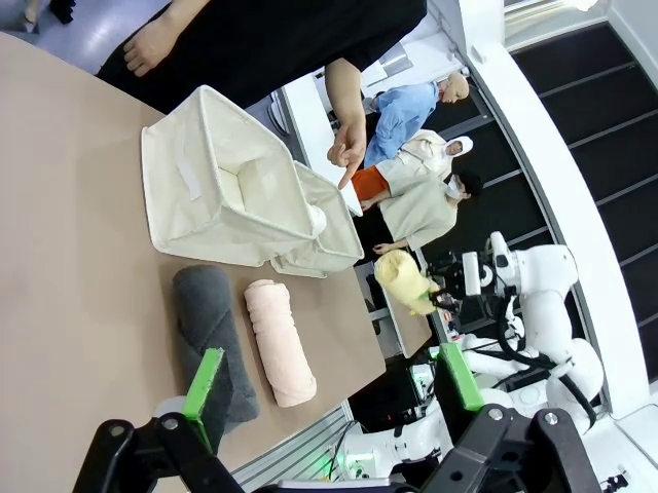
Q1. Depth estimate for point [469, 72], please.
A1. about 371 centimeters

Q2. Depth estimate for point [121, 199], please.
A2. about 45 centimeters

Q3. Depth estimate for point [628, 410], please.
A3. about 288 centimeters

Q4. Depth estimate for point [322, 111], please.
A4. about 191 centimeters

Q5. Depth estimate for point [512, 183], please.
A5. about 380 centimeters

